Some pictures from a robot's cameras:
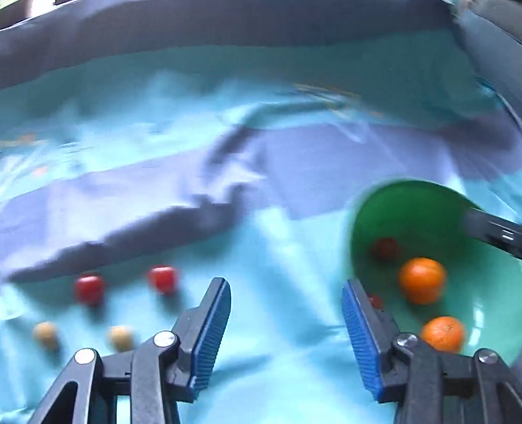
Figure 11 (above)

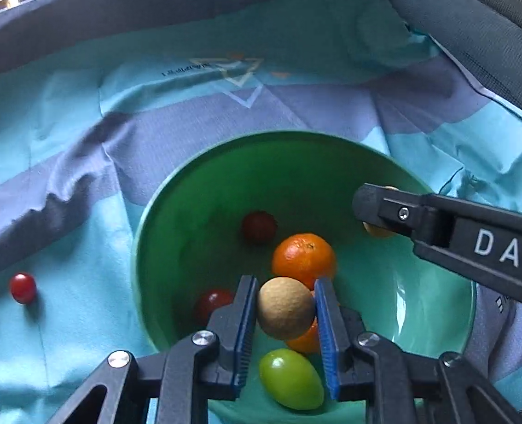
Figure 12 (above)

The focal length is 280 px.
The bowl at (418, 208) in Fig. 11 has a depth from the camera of 26.9 centimeters.
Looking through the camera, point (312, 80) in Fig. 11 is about 53.0 centimeters away.
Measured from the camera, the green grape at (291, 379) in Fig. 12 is 14.1 centimeters away.
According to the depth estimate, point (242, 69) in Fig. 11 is 49.3 centimeters from the camera.
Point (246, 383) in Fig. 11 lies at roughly 19.5 centimeters from the camera.
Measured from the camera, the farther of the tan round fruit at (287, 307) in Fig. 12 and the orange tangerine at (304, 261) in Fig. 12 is the orange tangerine.
